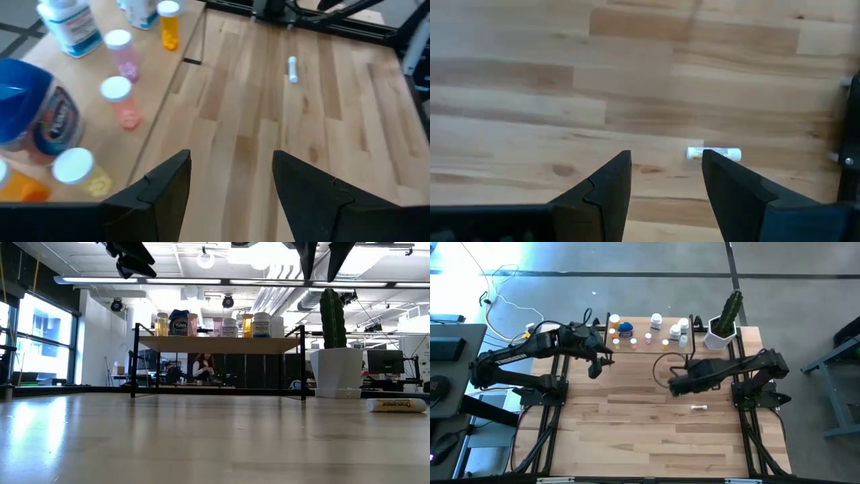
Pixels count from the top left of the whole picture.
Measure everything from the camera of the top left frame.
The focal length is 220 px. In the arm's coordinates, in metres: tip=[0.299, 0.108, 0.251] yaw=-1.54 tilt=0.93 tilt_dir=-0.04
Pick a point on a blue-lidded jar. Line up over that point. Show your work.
Blue-lidded jar: at (27, 115)
Going straight down, the gripper lands at: (208, 231)
Gap right in the image ~ -0.150 m
Gap up in the image ~ 0.050 m
Image right, in the arm's axes = (cos(yaw), sin(yaw)) = (cos(-1.54), sin(-1.54)) = (0.031, -1.000)
Image up, in the arm's axes = (-sin(yaw), cos(yaw)) = (1.000, 0.031)
Move = gap right * image right + gap up * image up = -0.150 * (0.031, -1.000) + 0.050 * (1.000, 0.031) = (0.045, 0.152) m
New position = tip + move = (0.299, 0.108) + (0.045, 0.152) = (0.344, 0.260) m
Length of the move = sqrt(0.045**2 + 0.152**2) = 0.159 m
Already lined up (within 0.02 m)? 0.159 >= 0.02, so no
